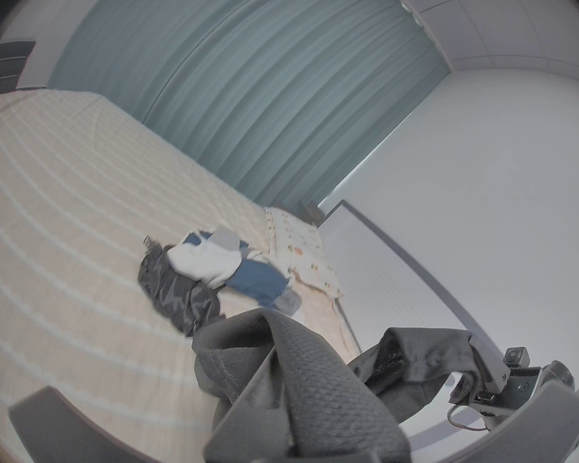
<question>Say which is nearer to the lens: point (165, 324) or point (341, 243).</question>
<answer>point (165, 324)</answer>
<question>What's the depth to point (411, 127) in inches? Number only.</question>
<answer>50.3</answer>
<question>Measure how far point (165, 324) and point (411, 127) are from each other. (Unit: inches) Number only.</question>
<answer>77.8</answer>
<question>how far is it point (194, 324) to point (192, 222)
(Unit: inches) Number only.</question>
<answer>16.2</answer>
